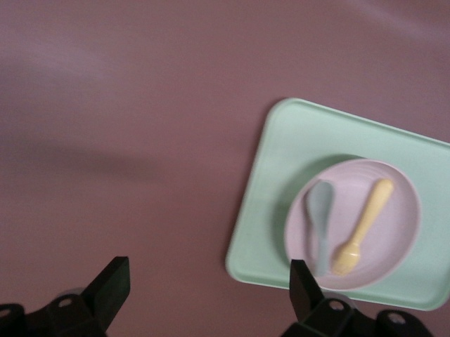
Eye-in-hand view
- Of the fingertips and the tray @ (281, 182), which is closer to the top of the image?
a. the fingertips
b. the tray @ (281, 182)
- b.
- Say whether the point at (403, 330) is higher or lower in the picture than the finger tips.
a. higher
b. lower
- b.
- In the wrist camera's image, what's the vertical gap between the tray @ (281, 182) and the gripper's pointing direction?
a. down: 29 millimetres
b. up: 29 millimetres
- b.
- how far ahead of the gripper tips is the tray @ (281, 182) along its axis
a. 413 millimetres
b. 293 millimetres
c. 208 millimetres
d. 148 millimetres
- c.
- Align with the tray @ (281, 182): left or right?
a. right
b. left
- a.
